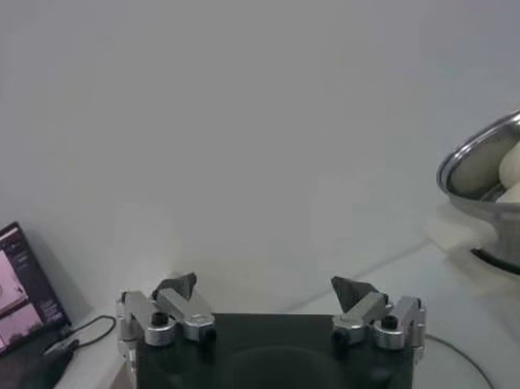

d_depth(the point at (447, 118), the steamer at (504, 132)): 19.3 centimeters.
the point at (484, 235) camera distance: 32.2 centimeters.
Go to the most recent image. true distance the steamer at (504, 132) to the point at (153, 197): 59.8 centimeters.
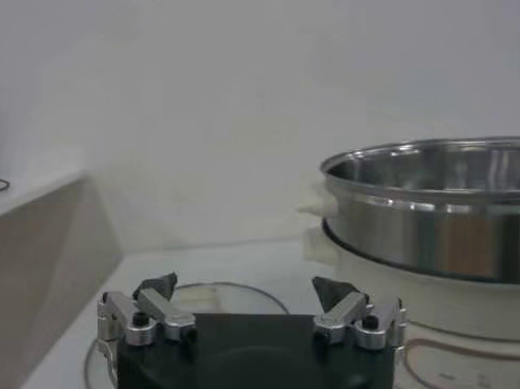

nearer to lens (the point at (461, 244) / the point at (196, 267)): The point at (461, 244).
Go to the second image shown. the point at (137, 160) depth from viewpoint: 73.7 centimeters.
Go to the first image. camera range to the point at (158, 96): 66.9 centimeters.
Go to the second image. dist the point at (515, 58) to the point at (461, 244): 56.8 centimeters.
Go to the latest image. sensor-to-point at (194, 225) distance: 77.3 centimeters.
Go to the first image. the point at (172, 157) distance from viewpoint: 69.2 centimeters.
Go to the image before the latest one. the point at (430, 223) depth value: 37.9 centimeters.
